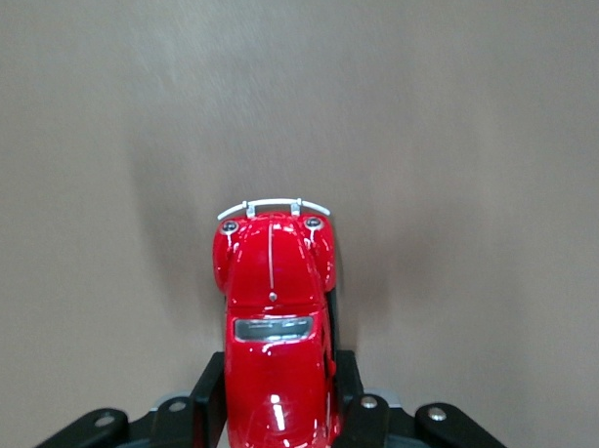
- How far is the toy at [274, 312] from where the picture was taken, in centimetres? No need to be exact. Return JSON.
- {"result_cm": 13}
- How far from the camera would you say point [253, 306] is, in centimetres? No need to be exact. Return JSON.
- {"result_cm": 13}
- Distance of point [335, 167] from the lens, in centimetres? No need to be exact. Return JSON.
- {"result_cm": 15}
- Quick one: point [167, 404] or point [116, 266], which is farther out from the camera? Return JSON.
- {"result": "point [116, 266]"}
- How far off is point [325, 347] from whoever took this picture, in centimetres? No need to be exact. Return JSON.
- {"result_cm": 13}
- Need depth of point [167, 25] from the camera. Measure in centimetres. No need to be exact. Return JSON.
- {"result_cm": 14}
- How far does point [384, 203] lie from the point of view of this shot, in centimetres? No need to be exact. Return JSON.
- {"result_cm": 15}
- What's the distance between point [335, 167] and the toy at [274, 312], in centimetres? No need to be exact. Return JSON.
- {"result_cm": 6}
